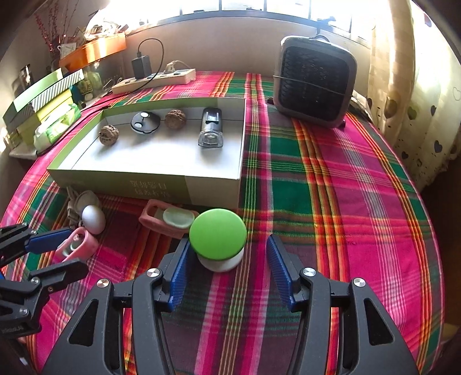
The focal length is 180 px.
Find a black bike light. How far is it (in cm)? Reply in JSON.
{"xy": [211, 131], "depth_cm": 17.7}
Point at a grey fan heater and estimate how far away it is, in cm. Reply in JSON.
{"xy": [315, 82], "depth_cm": 18.2}
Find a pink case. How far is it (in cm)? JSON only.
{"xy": [161, 216], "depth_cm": 11.9}
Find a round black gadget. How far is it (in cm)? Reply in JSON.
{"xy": [144, 123], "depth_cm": 20.5}
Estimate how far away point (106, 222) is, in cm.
13.4
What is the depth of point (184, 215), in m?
0.12
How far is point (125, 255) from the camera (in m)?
0.12
